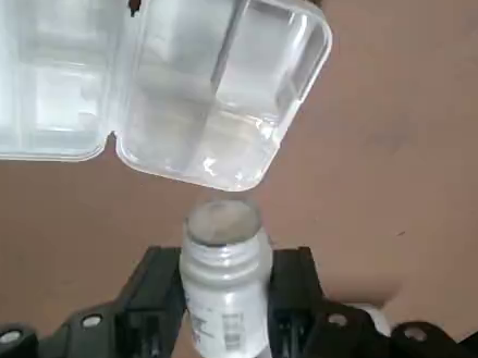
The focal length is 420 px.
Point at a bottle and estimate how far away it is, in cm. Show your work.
Location: (227, 250)
Endpoints: (182, 282), (268, 282)
Size in the image = 268 - 182 = 86 px
Real size: about 2.5 cm
Distance = focal length * real size / size in the image = 420 * 2.5 / 86 = 12.2 cm
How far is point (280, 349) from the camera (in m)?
0.113
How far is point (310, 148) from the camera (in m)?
0.245
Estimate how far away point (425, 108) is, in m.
0.232
